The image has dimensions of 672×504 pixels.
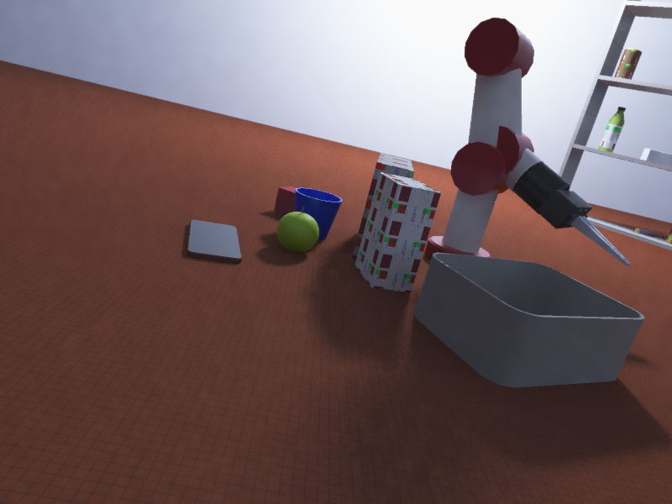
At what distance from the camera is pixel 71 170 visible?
0.976 metres

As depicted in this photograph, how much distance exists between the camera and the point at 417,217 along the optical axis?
724mm

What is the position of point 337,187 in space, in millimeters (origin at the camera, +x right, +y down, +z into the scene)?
(4, -193, 1500)

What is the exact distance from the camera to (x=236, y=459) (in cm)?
35.1

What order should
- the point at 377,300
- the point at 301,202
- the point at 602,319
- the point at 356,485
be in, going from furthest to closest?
the point at 301,202
the point at 377,300
the point at 602,319
the point at 356,485

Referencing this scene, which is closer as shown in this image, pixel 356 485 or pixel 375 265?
pixel 356 485

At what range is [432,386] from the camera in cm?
51.2

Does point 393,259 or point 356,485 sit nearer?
point 356,485

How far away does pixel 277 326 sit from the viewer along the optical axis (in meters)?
0.558

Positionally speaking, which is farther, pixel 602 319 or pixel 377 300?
pixel 377 300

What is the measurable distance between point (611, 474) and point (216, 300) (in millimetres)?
433

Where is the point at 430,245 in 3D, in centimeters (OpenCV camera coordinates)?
(18.5, -1.2, 97.5)

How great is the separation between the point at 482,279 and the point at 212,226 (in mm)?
436

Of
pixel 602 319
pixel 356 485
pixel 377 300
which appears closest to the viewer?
pixel 356 485

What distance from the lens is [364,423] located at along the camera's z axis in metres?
0.426

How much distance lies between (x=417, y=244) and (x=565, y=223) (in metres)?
0.285

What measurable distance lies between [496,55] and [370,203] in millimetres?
340

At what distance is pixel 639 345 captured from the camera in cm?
78.8

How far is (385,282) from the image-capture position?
0.750 meters

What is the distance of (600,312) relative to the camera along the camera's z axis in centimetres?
68.2

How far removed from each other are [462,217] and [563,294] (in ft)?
0.862

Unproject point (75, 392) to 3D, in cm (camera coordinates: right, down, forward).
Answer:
(-19.7, 10.6, 37.7)

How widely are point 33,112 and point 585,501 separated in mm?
1673
